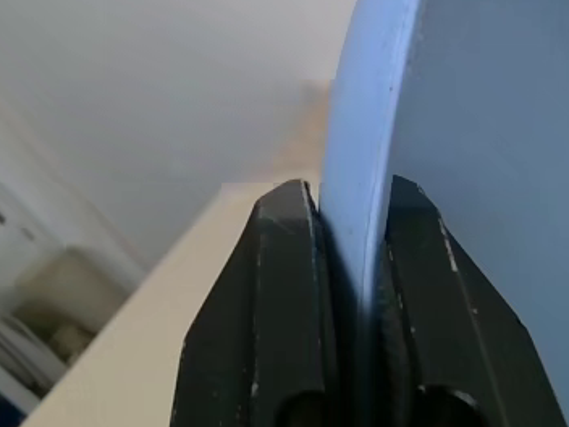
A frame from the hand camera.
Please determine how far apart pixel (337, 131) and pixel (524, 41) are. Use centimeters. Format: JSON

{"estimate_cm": 9.1}

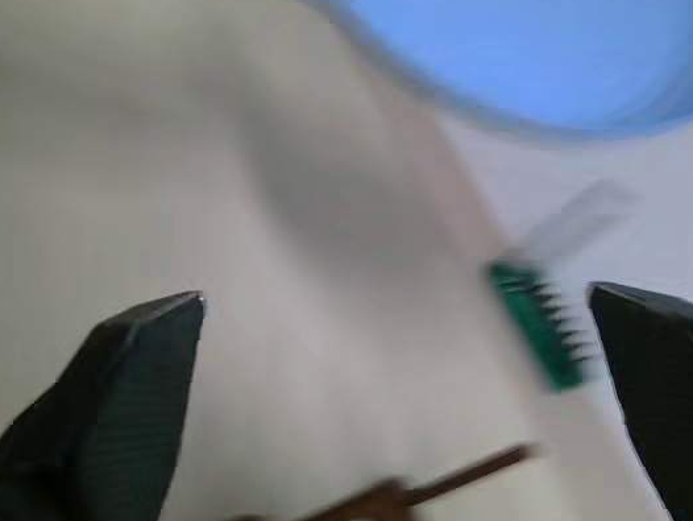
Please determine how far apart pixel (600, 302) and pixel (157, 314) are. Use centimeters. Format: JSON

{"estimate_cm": 7.8}

